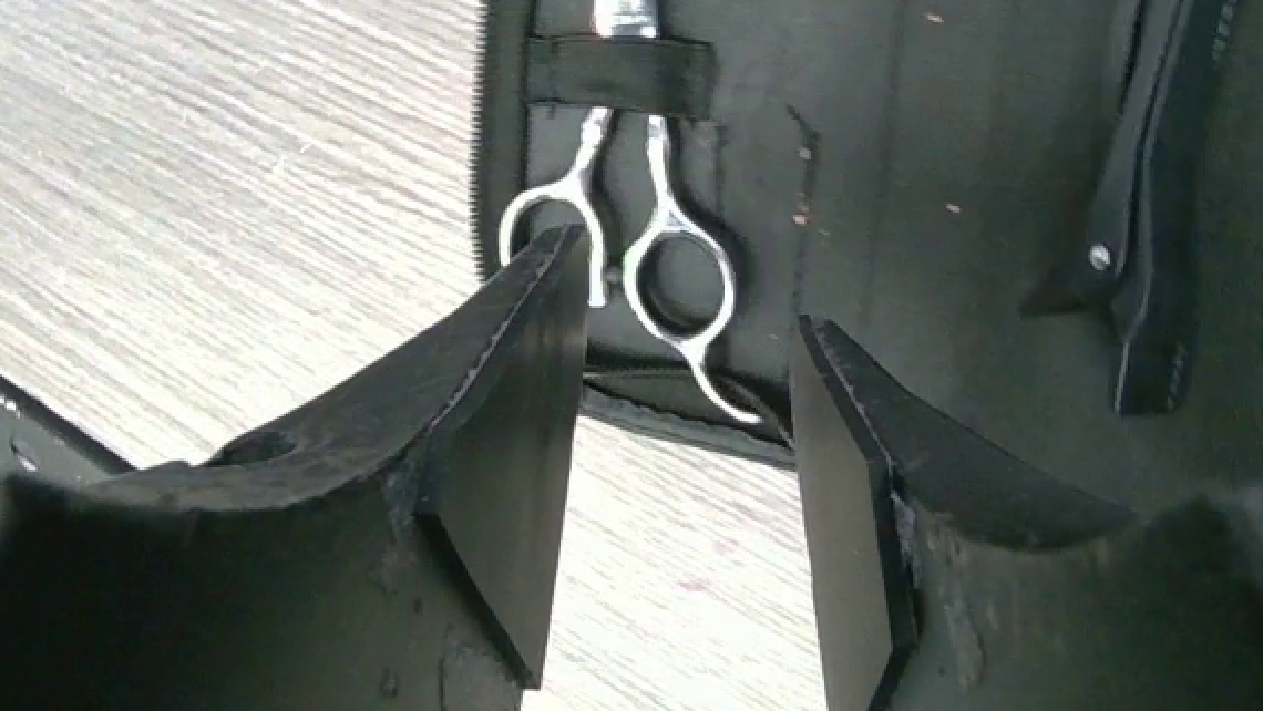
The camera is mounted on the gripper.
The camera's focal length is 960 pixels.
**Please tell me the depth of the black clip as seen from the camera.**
16.0 cm

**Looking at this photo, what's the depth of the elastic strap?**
19.4 cm

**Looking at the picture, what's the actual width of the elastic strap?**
1.5 cm

